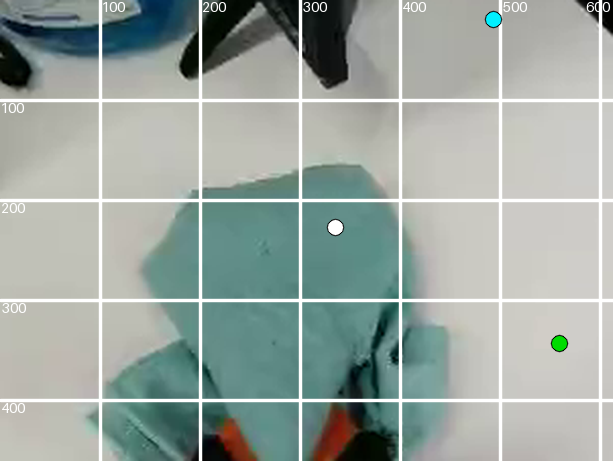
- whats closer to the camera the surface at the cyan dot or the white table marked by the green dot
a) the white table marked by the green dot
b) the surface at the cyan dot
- a
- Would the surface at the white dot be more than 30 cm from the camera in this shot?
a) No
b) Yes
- a
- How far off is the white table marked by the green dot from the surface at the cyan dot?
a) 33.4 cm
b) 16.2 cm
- b
